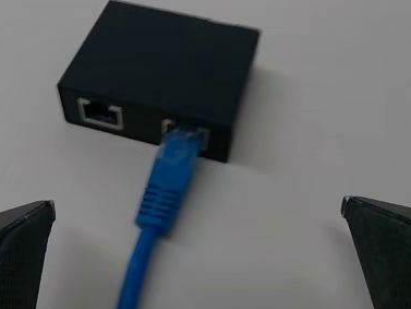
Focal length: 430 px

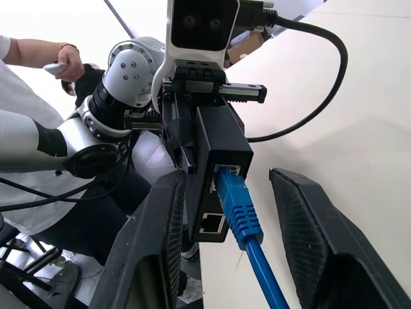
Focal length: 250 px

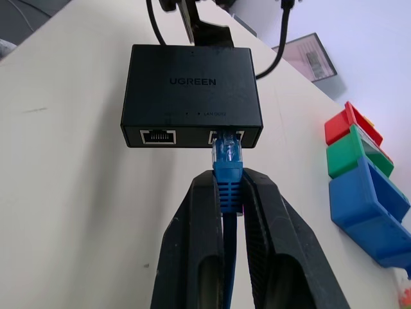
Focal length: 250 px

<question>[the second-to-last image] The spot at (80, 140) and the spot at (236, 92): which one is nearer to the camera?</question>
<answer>the spot at (236, 92)</answer>
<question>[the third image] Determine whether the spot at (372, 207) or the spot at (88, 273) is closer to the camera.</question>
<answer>the spot at (88, 273)</answer>
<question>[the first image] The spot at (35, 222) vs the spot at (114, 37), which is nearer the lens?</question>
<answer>the spot at (35, 222)</answer>
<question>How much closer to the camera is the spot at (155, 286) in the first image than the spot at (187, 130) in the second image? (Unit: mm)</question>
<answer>26 millimetres</answer>
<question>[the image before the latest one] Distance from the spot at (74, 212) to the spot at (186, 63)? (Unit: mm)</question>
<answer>686 millimetres</answer>
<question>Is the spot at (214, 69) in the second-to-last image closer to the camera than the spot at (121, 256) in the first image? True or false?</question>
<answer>false</answer>
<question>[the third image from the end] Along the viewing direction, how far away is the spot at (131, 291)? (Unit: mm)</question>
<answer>102 millimetres</answer>
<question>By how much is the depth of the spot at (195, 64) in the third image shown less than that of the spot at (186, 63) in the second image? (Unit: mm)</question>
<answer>33 millimetres</answer>
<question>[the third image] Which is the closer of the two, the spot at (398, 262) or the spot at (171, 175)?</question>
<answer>the spot at (171, 175)</answer>
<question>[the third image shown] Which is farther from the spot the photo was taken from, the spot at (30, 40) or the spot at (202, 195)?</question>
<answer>the spot at (30, 40)</answer>
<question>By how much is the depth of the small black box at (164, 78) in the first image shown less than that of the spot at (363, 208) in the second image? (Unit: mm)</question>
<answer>78 millimetres</answer>
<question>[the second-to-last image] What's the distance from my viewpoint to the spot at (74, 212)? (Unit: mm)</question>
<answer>712 millimetres</answer>
